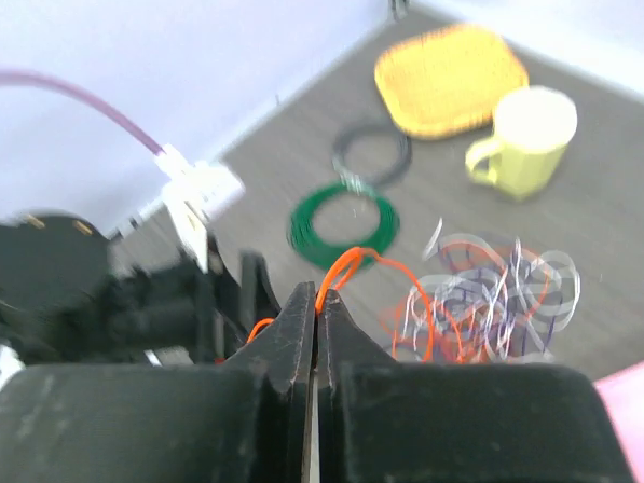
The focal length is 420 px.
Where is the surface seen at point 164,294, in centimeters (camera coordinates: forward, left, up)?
(28.7, 10.7, -3.6)

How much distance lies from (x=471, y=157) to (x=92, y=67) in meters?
0.488

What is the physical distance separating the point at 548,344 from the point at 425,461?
18.99 inches

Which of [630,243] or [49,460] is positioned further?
[630,243]

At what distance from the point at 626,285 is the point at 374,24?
64.4cm

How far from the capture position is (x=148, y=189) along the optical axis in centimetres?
71.0

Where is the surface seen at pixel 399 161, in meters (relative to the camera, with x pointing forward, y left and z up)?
(0.594, -0.109, 0.112)

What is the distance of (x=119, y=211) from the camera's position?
699mm

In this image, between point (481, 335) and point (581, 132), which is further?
point (581, 132)

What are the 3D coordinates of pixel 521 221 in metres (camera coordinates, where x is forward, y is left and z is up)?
(0.516, -0.245, 0.024)

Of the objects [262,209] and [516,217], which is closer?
[516,217]

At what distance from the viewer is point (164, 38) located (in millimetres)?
584

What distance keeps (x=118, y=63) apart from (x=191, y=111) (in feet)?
0.440

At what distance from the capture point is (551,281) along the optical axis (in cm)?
47.3

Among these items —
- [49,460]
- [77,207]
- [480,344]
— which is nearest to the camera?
[49,460]

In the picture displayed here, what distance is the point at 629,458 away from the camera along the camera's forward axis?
14.89 inches

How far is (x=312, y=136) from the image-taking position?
0.658m

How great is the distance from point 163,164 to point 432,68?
505mm

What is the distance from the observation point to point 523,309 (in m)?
0.464

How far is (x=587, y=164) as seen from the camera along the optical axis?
53.5 centimetres

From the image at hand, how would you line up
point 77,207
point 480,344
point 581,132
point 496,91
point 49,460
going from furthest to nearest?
point 77,207, point 496,91, point 581,132, point 480,344, point 49,460

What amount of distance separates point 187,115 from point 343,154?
0.263 meters

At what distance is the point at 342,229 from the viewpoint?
1.851 ft
